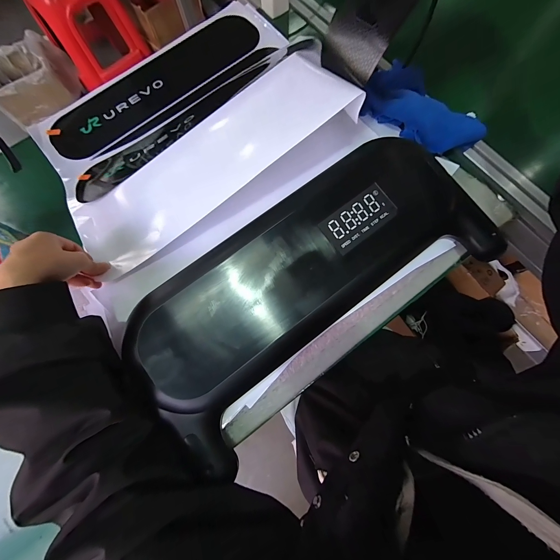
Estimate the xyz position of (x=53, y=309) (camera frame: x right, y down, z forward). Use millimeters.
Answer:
(-207, 27, 236)

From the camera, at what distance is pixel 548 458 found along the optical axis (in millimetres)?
152

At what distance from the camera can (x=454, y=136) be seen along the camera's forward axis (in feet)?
1.27

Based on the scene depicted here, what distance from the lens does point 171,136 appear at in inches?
15.35

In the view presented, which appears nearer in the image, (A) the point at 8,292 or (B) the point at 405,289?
(A) the point at 8,292

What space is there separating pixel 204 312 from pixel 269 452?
3.210ft

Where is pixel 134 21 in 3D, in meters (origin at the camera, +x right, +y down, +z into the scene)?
(-0.688, -1.221, 1.223)

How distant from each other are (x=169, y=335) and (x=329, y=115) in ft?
1.07

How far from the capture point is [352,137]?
39.2 cm

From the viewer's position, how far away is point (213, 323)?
0.971 feet

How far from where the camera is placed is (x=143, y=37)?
1276 mm

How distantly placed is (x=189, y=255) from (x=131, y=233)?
95mm

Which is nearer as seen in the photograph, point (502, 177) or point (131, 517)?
point (131, 517)

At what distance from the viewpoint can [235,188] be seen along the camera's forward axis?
0.35 m

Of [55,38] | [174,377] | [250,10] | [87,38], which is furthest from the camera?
[87,38]

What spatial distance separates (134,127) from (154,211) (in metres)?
0.20

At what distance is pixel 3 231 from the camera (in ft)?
1.18

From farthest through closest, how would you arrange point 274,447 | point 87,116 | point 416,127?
point 274,447 → point 87,116 → point 416,127

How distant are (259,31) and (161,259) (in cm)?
47.4

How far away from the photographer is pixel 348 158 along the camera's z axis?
13.85 inches

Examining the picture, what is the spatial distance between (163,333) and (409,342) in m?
0.47

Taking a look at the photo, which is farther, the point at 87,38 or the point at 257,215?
the point at 87,38

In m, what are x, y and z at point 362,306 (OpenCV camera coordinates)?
(0.108, 0.034, 0.337)
